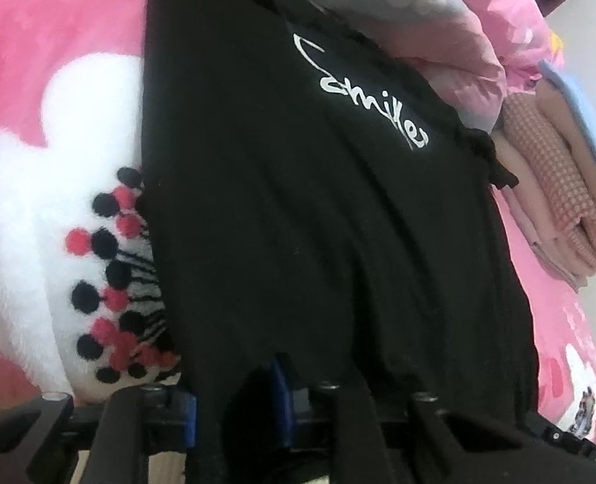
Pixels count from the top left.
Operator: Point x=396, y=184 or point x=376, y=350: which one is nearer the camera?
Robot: Point x=376, y=350
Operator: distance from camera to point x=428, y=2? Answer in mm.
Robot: Roughly 506 mm
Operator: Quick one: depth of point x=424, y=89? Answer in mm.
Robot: Roughly 543 mm
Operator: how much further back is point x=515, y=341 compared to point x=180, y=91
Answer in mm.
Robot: Roughly 137 mm
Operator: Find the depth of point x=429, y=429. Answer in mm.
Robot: Roughly 80 mm
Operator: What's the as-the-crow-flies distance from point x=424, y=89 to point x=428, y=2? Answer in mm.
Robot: Roughly 119 mm
